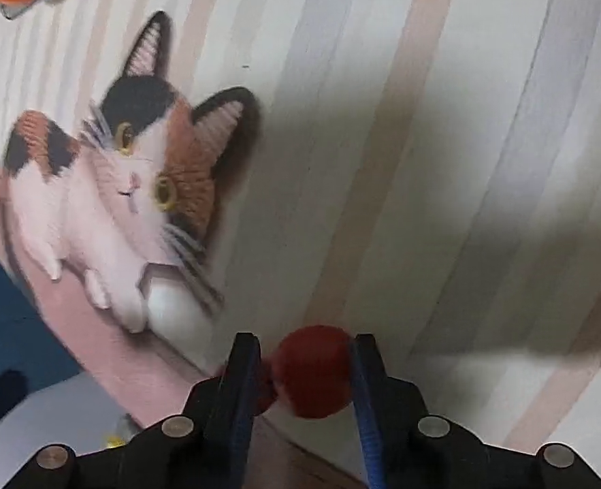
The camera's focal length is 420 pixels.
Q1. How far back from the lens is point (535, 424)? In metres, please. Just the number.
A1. 0.114

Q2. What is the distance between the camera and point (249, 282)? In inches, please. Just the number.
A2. 6.5

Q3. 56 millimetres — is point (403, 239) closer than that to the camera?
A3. No

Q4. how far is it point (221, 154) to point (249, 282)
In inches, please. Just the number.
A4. 2.0

